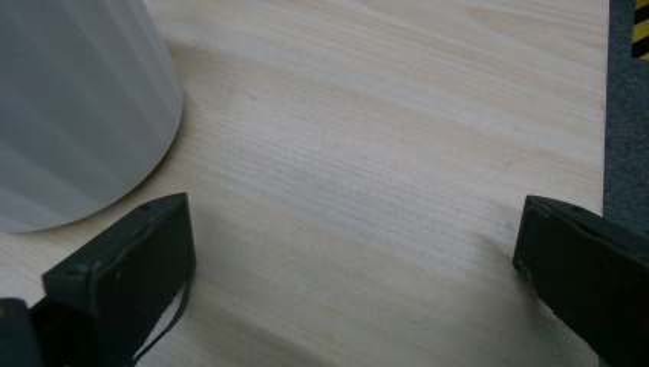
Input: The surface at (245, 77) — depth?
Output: Somewhere near 13.2 cm.
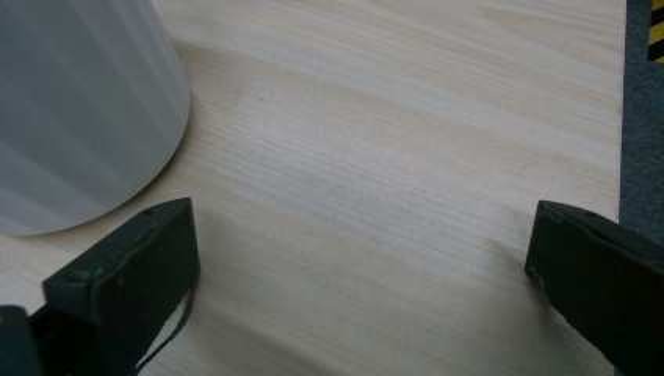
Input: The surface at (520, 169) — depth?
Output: Somewhere near 11.3 cm.
